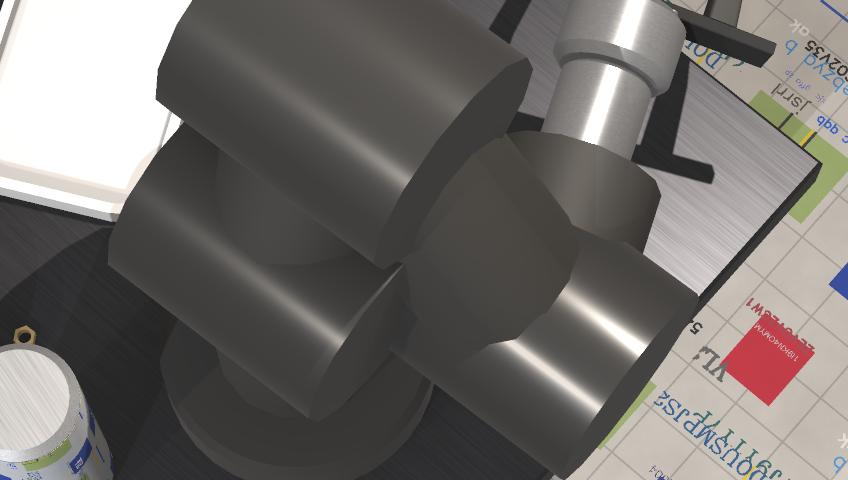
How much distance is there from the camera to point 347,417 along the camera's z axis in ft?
3.907

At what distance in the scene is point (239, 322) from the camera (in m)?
1.039

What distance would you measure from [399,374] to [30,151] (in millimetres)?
225

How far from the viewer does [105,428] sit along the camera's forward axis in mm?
1225

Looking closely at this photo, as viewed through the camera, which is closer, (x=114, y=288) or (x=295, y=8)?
(x=295, y=8)

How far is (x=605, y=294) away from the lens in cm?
106.3

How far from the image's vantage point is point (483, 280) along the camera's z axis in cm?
103.5

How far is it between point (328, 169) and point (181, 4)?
1.186 ft

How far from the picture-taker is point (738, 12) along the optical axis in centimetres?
115.4

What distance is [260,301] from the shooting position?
3.376ft

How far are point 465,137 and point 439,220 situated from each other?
47 millimetres

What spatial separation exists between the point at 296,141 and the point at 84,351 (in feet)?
1.040

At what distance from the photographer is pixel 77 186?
126.2 cm

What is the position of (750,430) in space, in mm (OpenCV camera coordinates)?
(240, 140, 1867)

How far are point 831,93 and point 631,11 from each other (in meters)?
0.855

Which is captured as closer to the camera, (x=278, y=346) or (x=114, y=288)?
(x=278, y=346)

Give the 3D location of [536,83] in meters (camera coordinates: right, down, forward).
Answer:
(0.057, -0.079, 1.283)

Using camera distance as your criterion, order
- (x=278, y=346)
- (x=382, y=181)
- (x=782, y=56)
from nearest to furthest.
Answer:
(x=382, y=181)
(x=278, y=346)
(x=782, y=56)

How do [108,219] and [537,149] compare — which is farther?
[108,219]

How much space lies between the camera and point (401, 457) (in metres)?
1.221

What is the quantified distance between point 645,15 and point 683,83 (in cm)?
16.1

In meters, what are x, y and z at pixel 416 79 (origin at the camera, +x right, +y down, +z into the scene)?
(-0.003, -0.060, 0.946)

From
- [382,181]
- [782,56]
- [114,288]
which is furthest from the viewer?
[782,56]
